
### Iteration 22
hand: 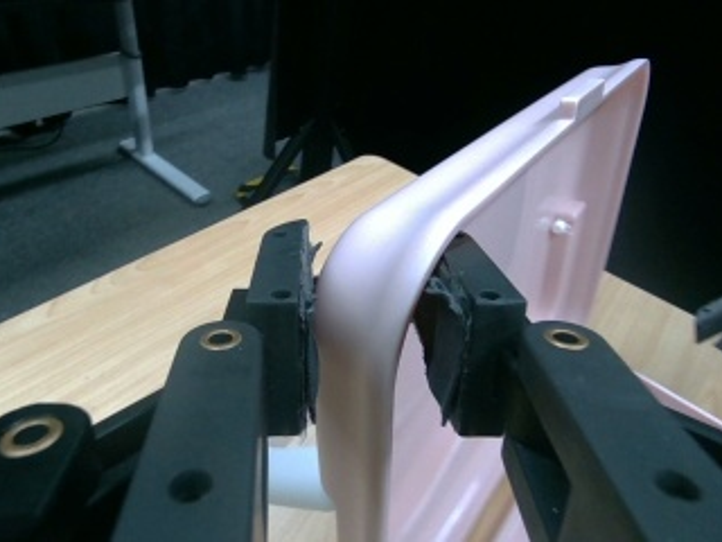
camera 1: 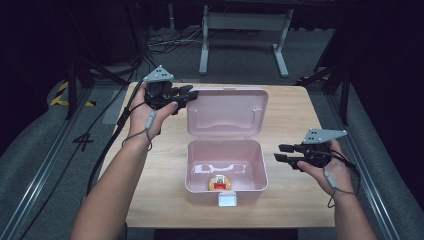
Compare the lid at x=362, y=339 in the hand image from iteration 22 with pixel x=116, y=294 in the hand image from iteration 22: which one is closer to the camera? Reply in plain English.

Closer: the lid at x=362, y=339 in the hand image from iteration 22


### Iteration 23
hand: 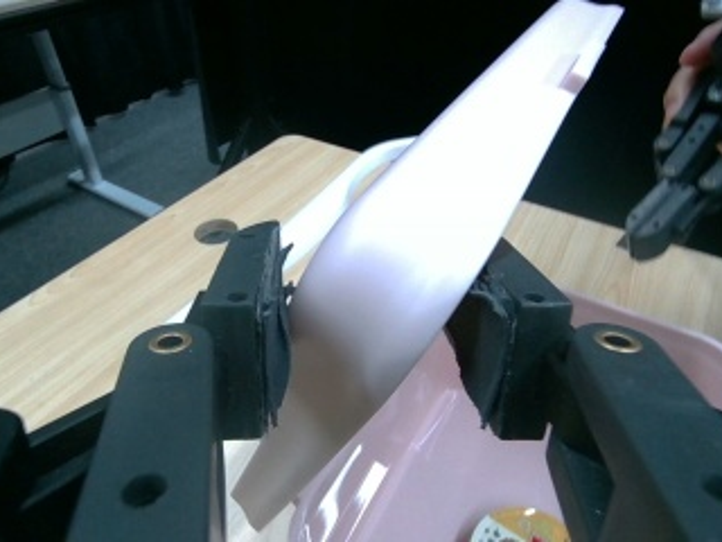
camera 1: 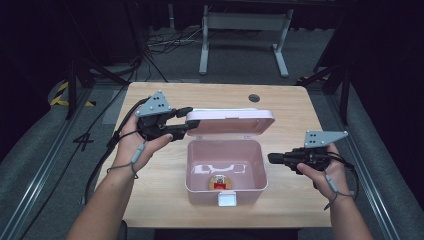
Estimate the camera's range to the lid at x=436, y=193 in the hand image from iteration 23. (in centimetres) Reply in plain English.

8.9 centimetres or so.

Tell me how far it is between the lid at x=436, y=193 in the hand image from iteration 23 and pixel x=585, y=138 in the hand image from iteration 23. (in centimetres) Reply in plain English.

I get 112.7 centimetres.

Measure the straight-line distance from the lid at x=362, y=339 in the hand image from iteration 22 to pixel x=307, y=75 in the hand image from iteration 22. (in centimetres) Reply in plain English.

Close to 149.1 centimetres.

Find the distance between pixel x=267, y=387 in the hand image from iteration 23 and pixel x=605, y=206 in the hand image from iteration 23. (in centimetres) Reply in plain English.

About 122.4 centimetres.

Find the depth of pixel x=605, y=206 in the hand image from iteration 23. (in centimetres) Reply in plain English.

It's about 115.2 centimetres away.

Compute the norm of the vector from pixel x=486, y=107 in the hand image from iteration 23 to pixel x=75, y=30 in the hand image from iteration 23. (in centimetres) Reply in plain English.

About 243.7 centimetres, straight-line.

